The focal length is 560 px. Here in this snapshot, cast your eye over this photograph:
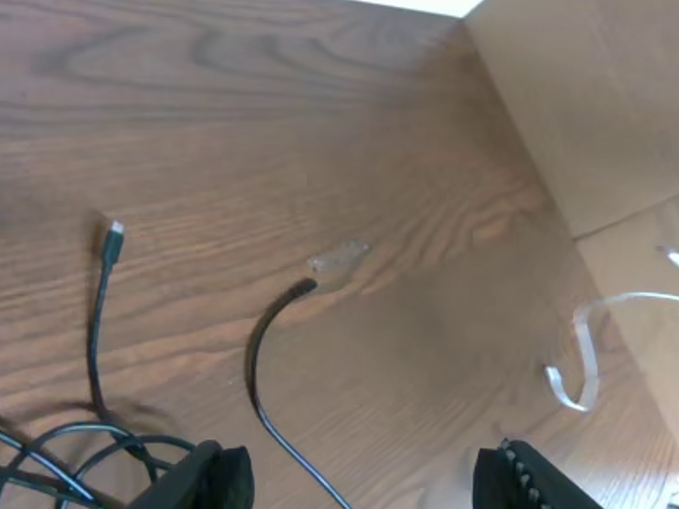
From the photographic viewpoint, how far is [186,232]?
439 mm

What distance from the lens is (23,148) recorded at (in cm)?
38.5

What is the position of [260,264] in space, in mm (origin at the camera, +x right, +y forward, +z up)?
(-65, 472, -8)

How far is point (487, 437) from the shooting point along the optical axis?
570 mm

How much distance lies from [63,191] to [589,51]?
73.4 centimetres

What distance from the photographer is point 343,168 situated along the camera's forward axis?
1.930 ft

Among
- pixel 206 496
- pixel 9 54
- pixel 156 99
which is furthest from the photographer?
pixel 156 99

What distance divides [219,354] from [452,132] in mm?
487

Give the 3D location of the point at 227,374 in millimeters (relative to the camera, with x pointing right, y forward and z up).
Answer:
(-81, 413, -88)

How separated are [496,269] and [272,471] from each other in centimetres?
41.1

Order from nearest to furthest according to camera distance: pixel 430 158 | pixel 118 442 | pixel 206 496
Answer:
1. pixel 206 496
2. pixel 118 442
3. pixel 430 158

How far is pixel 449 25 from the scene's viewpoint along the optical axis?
0.89 m

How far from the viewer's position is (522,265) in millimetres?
749

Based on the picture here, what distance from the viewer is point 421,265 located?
610 mm

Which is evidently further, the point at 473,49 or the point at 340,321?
the point at 473,49

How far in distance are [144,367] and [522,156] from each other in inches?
27.18

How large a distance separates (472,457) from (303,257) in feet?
0.85

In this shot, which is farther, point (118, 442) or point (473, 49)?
point (473, 49)

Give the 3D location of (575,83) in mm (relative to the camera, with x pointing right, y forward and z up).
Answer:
(353, 829, 254)

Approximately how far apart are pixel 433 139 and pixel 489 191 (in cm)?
11.2

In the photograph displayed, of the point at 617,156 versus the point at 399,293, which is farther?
the point at 617,156

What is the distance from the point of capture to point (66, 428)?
0.33 metres

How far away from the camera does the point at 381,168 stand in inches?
24.83
